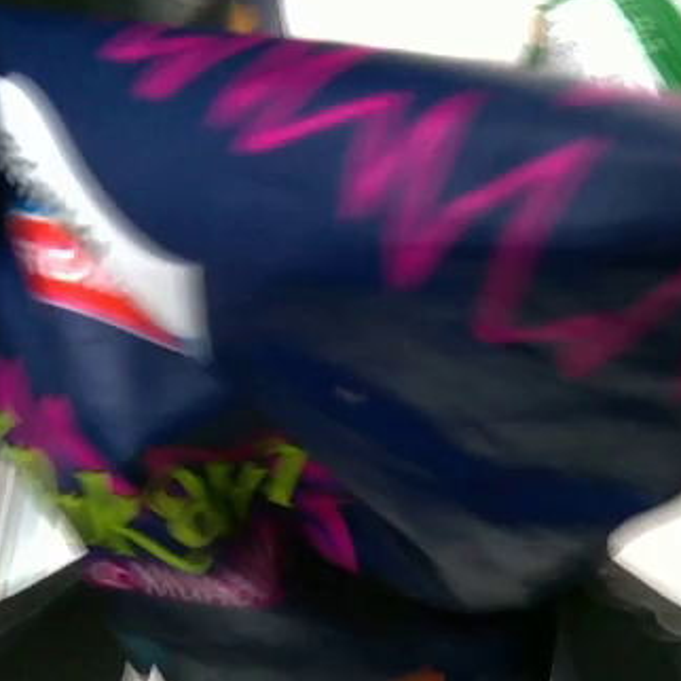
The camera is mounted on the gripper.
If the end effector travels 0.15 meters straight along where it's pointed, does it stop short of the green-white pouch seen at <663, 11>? yes
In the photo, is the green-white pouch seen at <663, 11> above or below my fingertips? above
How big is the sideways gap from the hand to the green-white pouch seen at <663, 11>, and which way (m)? 0.103 meters right
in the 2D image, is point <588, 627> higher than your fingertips no
